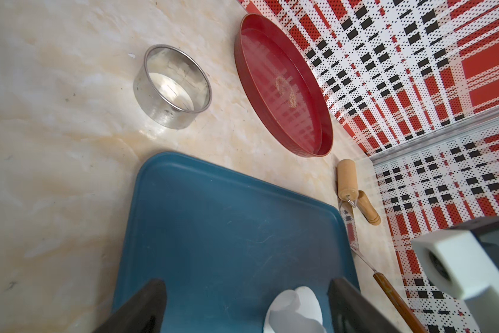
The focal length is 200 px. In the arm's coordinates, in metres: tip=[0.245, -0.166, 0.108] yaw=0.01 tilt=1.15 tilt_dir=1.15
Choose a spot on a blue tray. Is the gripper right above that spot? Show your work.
Blue tray: at (234, 239)
Spot straight below the gripper: (164, 292)
Error right in the image ≈ 0.066 m
Error up in the image ≈ 0.047 m
Image right, in the arm's axes = (cos(yaw), sin(yaw)) = (cos(0.01), sin(0.01)) = (1.000, 0.010)
Image up, in the arm's axes = (-sin(yaw), cos(yaw)) = (-0.010, 1.000)
Move = error right × image right + error up × image up = 0.066 × (1.000, 0.010) + 0.047 × (-0.010, 1.000) = (0.066, 0.048) m
New position = tip + move = (0.245, -0.166) + (0.066, 0.048) = (0.311, -0.118) m
Distance to move = √(0.066² + 0.048²) = 0.082 m
Lined up (within 0.02 m)? 0.082 ≥ 0.02, so no
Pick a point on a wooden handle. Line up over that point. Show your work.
Wooden handle: at (393, 295)
Spot straight below the gripper: (164, 292)
Error right in the image ≈ 0.361 m
Error up in the image ≈ -0.004 m
Image right, in the arm's axes = (cos(yaw), sin(yaw)) = (cos(0.01), sin(0.01)) = (1.000, 0.010)
Image up, in the arm's axes = (-sin(yaw), cos(yaw)) = (-0.010, 1.000)
Move = error right × image right + error up × image up = 0.361 × (1.000, 0.010) + (-0.004) × (-0.010, 1.000) = (0.361, 0.000) m
New position = tip + move = (0.245, -0.166) + (0.361, 0.000) = (0.606, -0.166) m
Distance to move = √(0.361² + 0.000²) = 0.361 m
Lined up before moving (within 0.02 m)? 0.361 ≥ 0.02, so no
